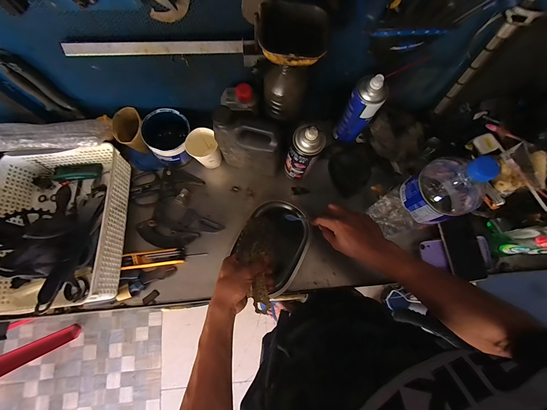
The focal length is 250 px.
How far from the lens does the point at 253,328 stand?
4.367ft

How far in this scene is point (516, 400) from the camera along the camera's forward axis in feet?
0.609

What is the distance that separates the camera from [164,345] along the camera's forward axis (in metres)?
1.277

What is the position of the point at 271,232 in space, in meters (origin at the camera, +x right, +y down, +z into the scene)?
(-0.006, 0.062, 0.564)

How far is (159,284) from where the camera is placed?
55.5cm

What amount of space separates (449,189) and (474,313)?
0.193 meters

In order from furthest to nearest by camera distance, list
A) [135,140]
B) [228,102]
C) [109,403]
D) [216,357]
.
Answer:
[109,403]
[135,140]
[228,102]
[216,357]

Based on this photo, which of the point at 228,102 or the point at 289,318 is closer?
the point at 228,102

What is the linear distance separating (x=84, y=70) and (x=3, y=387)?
5.444ft

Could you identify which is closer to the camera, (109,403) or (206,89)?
(206,89)

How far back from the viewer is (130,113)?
0.563 m

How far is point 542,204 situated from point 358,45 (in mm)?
508

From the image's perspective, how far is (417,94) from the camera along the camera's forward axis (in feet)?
1.966

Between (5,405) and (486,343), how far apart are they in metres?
1.948

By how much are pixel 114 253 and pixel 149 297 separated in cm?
12.1

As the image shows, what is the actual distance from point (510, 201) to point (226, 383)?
741 millimetres

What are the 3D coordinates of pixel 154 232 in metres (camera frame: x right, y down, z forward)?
(-0.274, 0.063, 0.571)

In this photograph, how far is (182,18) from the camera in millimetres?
373

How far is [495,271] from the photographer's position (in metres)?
0.561

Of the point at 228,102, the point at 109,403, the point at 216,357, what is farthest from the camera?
the point at 109,403

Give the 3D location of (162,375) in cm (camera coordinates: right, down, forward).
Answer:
(-54.6, 84.0, 122.8)

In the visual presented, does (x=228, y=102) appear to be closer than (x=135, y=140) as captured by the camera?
Yes

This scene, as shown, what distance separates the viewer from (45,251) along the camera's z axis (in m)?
0.479
